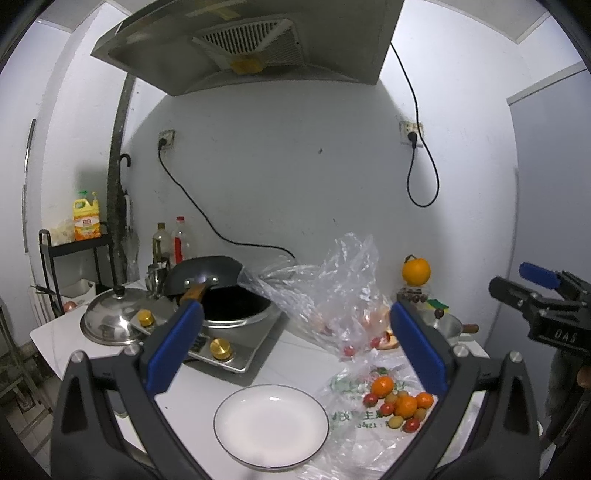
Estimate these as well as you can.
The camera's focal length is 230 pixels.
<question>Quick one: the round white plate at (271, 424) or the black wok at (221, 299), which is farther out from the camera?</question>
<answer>Probably the black wok.</answer>
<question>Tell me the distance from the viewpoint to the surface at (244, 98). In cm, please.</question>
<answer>Roughly 76.0 cm.</answer>
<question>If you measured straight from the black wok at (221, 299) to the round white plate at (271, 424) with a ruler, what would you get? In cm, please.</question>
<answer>roughly 33.9 cm</answer>
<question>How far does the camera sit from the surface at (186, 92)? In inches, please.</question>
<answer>30.9 in from the camera.</answer>
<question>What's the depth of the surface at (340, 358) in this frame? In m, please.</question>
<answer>Around 0.477 m.</answer>
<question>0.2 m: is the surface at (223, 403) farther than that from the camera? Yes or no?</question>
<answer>Yes</answer>
